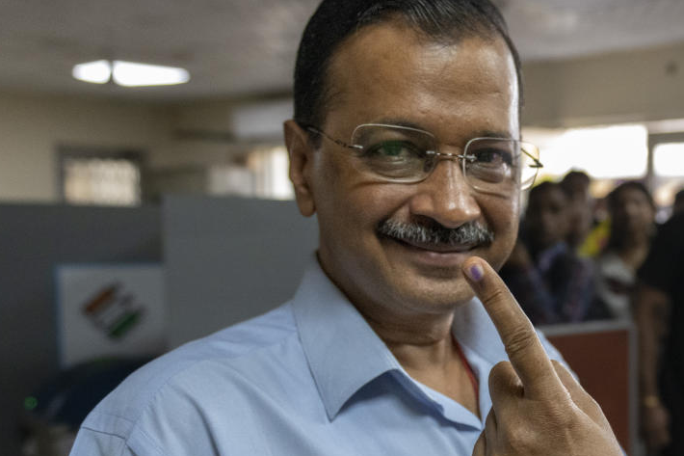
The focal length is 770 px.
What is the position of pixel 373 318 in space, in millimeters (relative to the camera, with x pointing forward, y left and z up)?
(901, -37, -106)

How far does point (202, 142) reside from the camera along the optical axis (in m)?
8.64

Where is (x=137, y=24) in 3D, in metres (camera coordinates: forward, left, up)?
(5.02, 1.29, 1.29)

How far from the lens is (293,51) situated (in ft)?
18.2

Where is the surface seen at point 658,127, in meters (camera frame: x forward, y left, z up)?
(5.93, -2.48, 0.79)

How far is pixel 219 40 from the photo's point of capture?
5490 mm

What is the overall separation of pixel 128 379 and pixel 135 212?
1.36 m

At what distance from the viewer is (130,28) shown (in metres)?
5.12

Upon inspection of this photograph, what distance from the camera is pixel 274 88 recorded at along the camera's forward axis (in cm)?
756

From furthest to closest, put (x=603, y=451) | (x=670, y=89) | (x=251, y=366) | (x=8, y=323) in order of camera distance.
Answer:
(x=670, y=89)
(x=8, y=323)
(x=251, y=366)
(x=603, y=451)

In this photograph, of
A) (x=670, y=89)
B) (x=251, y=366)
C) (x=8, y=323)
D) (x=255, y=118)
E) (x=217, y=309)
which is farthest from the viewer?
(x=255, y=118)

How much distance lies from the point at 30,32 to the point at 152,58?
0.99 metres

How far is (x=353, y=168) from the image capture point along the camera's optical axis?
809mm

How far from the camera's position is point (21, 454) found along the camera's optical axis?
196cm

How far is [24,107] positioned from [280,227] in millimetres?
7232

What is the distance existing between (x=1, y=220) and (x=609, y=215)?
7.94ft

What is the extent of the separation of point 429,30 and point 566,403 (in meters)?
0.40

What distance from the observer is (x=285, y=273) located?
1589 millimetres

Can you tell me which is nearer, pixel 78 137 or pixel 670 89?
pixel 670 89

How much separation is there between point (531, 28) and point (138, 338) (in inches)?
154

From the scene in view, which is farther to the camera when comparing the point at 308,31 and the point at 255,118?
the point at 255,118

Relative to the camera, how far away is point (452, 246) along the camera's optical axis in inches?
31.8
